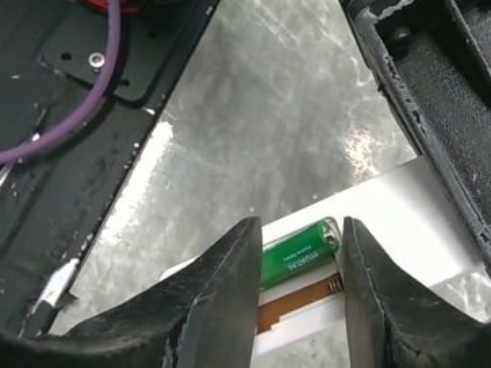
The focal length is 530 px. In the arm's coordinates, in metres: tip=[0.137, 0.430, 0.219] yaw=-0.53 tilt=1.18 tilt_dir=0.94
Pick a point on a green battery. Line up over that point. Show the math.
Green battery: at (310, 248)
Spot straight below the gripper: (293, 238)
Offset right in the picture ~ 0.005 m
Offset up in the picture ~ -0.003 m
Picture right, in the arm's axes = (cos(yaw), sin(yaw)) = (cos(-0.53), sin(-0.53)) = (0.863, -0.506)
Picture up, in the arm's axes = (-sin(yaw), cos(yaw)) = (0.506, 0.863)
Move = offset right * picture right + offset up * picture up = 0.005 * (0.863, -0.506) + (-0.003) * (0.506, 0.863) = (0.003, -0.005) m
Target = tip + move = (0.137, 0.430) + (0.003, -0.005) = (0.140, 0.425) m
Length of the move = sqrt(0.003**2 + (-0.005)**2) = 0.006 m
Lined up to begin with (within 0.02 m)? 0.006 < 0.02, so yes
